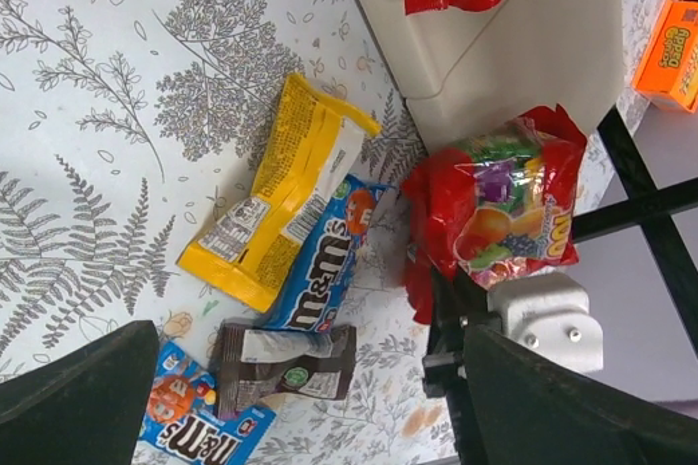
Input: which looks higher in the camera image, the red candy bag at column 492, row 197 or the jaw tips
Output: The red candy bag at column 492, row 197
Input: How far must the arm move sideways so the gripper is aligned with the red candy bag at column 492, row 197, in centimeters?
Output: Right: 12.8 cm
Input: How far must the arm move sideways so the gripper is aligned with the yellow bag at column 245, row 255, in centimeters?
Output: Left: 3.9 cm
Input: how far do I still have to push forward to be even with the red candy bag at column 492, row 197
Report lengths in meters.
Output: 0.199 m
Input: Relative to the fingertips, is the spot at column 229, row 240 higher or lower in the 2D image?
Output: Higher
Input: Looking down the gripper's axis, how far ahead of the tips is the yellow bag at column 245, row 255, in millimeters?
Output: 122 mm
